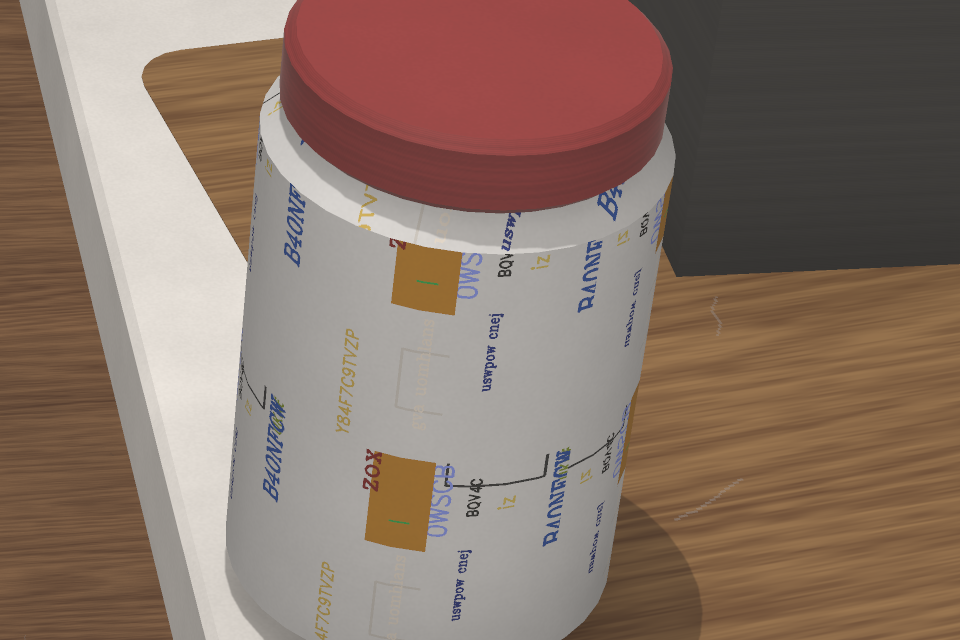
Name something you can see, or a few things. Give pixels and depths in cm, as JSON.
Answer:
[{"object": "jar", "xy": [446, 314], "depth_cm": 61.1}]

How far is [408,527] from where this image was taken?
638 millimetres

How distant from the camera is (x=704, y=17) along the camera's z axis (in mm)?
754

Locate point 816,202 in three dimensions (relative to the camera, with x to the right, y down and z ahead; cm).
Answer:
(7.3, -2.6, 77.8)

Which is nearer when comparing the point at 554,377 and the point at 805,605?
the point at 554,377

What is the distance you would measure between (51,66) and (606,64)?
0.852ft

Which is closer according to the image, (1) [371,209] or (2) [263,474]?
(1) [371,209]

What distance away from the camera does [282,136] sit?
622 millimetres

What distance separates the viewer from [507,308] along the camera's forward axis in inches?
24.06

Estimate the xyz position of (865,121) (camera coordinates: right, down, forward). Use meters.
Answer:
(0.083, -0.043, 0.768)

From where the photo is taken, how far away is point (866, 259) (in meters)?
0.791

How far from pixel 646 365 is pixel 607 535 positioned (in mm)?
91

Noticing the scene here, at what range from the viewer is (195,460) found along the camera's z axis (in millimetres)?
712

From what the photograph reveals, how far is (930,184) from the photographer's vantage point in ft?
2.567

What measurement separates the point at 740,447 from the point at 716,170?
0.067 m

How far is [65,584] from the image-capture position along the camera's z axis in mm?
1687
